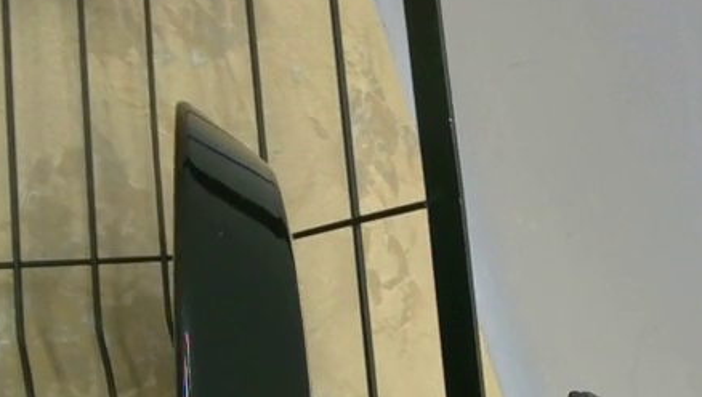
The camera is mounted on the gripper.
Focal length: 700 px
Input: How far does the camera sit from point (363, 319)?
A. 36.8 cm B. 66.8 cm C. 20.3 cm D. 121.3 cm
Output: A. 36.8 cm
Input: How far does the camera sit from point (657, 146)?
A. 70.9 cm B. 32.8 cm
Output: B. 32.8 cm
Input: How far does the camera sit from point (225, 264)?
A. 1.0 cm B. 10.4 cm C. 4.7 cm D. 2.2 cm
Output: B. 10.4 cm
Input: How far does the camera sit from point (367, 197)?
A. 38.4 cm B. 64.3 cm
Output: A. 38.4 cm
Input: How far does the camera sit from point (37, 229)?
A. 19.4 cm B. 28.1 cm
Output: B. 28.1 cm
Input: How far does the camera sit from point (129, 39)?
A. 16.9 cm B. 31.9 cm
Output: B. 31.9 cm
